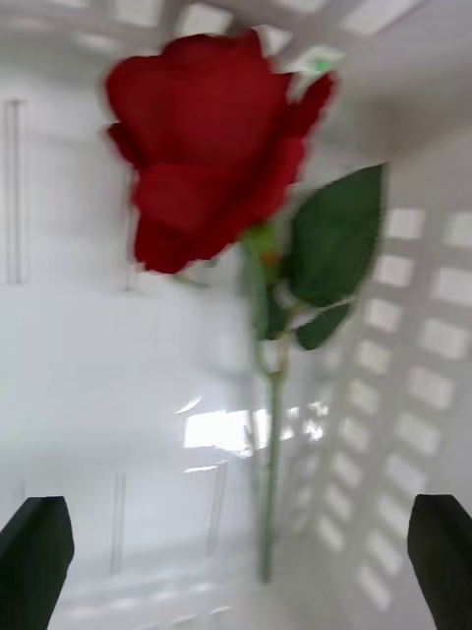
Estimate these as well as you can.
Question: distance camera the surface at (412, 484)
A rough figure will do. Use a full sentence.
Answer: Looking through the camera, the surface at (412, 484) is about 21 cm away.

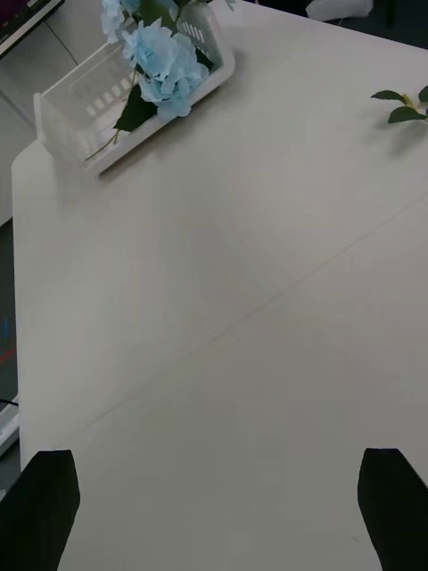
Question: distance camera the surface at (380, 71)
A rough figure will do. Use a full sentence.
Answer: Looking through the camera, the surface at (380, 71) is about 49 cm away.

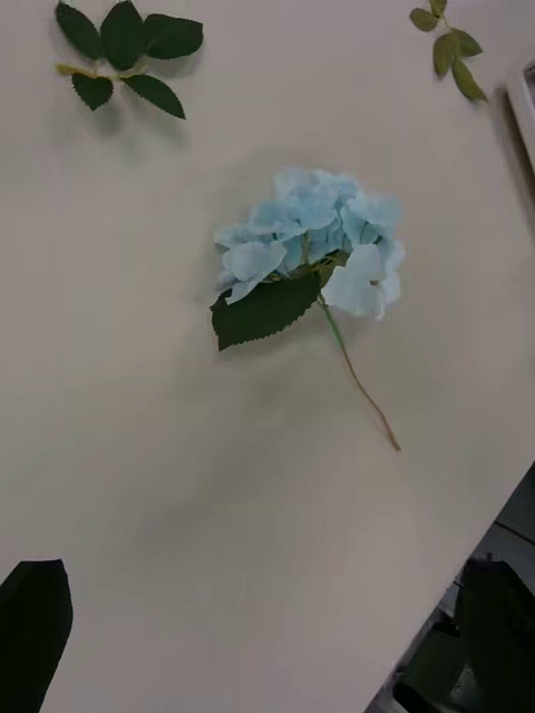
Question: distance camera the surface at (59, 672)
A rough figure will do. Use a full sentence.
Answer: Looking through the camera, the surface at (59, 672) is about 30 cm away.

